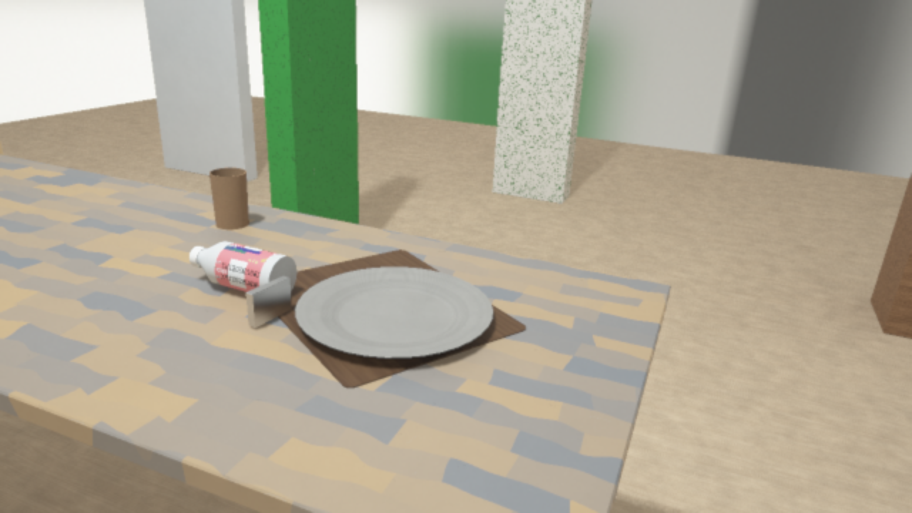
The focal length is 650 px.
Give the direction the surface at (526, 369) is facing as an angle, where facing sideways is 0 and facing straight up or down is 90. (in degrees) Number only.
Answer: 90
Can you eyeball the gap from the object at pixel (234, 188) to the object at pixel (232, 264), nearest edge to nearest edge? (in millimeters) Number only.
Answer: 189
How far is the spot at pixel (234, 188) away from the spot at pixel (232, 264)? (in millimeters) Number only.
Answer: 279
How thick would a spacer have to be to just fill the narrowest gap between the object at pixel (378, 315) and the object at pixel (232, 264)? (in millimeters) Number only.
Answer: 33
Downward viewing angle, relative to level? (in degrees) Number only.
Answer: 22
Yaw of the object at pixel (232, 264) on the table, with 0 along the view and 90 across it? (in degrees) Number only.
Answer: 67
